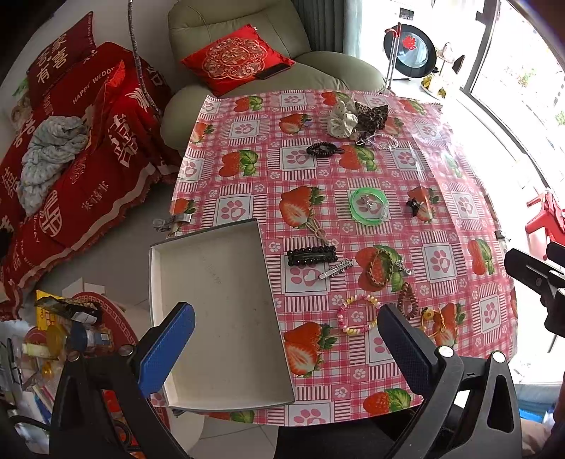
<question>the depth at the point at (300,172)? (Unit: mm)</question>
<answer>Looking through the camera, the point at (300,172) is about 421 mm away.</answer>
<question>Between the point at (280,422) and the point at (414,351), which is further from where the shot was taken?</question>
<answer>Of the point at (414,351) and the point at (280,422), the one farther from the camera is the point at (280,422).</answer>
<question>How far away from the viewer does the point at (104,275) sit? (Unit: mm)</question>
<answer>The point at (104,275) lies at roughly 964 mm from the camera.</answer>
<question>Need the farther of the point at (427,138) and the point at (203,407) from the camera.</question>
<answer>Of the two, the point at (427,138) and the point at (203,407), the farther is the point at (427,138).</answer>
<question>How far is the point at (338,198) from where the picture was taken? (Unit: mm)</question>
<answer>The distance between the lens and the point at (338,198) is 392 mm.</answer>
